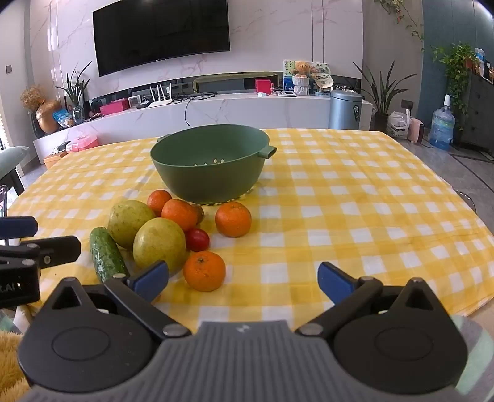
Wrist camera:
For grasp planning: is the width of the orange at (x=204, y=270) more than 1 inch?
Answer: Yes
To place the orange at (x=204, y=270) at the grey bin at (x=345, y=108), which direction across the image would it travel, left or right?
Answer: Right
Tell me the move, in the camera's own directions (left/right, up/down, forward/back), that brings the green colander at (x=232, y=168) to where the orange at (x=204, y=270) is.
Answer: Left by 0.9 inches / down by 4.5 inches / back by 3.0 inches
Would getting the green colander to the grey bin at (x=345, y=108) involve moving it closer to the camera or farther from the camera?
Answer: Farther
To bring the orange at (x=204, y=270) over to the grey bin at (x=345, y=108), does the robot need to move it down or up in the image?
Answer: Up
